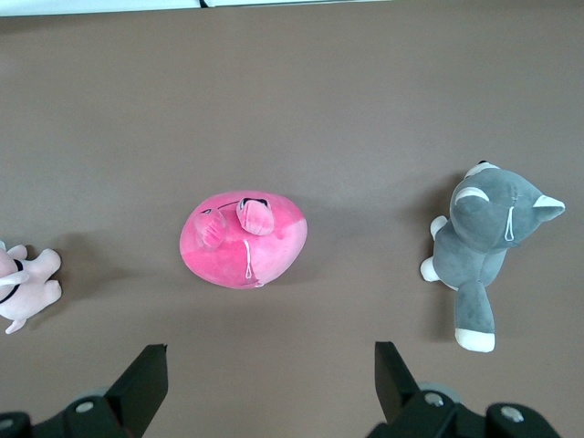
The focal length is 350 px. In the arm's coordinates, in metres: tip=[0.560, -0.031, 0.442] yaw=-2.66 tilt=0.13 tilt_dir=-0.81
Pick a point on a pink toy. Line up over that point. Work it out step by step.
Pink toy: pixel (245, 240)
Spot straight below the gripper: (294, 262)
Error right in the image ≈ -0.061 m
Error up in the image ≈ 0.037 m
Image right, in the arm's axes = (cos(yaw), sin(yaw)) = (cos(-2.66), sin(-2.66)) = (-0.886, -0.463)
Image up, in the arm's axes = (-sin(yaw), cos(yaw)) = (0.463, -0.886)
Move = error right × image right + error up × image up = -0.061 × (-0.886, -0.463) + 0.037 × (0.463, -0.886) = (0.071, -0.005) m
New position = tip + move = (0.560, -0.031) + (0.071, -0.005) = (0.631, -0.036) m
Length of the move = √(0.071² + (-0.005)²) = 0.071 m
Lined up before the move (within 0.02 m)? 0.071 ≥ 0.02, so no
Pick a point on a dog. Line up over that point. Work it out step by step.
Dog: pixel (484, 238)
Spot straight below the gripper: (294, 262)
Error right in the image ≈ 0.261 m
Error up in the image ≈ 0.034 m
Image right, in the arm's axes = (cos(yaw), sin(yaw)) = (cos(-2.66), sin(-2.66)) = (-0.886, -0.463)
Image up, in the arm's axes = (-sin(yaw), cos(yaw)) = (0.463, -0.886)
Move = error right × image right + error up × image up = 0.261 × (-0.886, -0.463) + 0.034 × (0.463, -0.886) = (-0.216, -0.151) m
New position = tip + move = (0.560, -0.031) + (-0.216, -0.151) = (0.344, -0.182) m
Length of the move = √((-0.216)² + (-0.151)²) = 0.264 m
Lined up before the move (within 0.02 m)? 0.264 ≥ 0.02, so no
